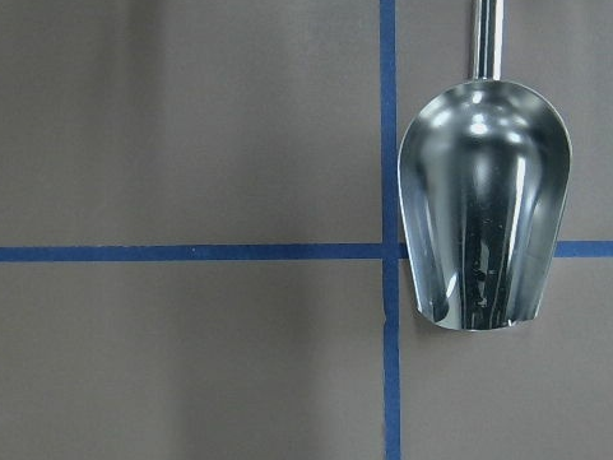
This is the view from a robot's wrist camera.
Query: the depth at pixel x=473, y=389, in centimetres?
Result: 36.2cm
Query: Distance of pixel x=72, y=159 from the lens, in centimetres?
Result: 40.0cm
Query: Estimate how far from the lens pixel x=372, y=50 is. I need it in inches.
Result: 15.1in
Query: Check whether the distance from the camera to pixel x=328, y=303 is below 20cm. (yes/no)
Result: no
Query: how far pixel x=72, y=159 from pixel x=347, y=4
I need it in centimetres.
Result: 21.0cm
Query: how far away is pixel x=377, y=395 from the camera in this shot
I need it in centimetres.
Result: 36.8cm
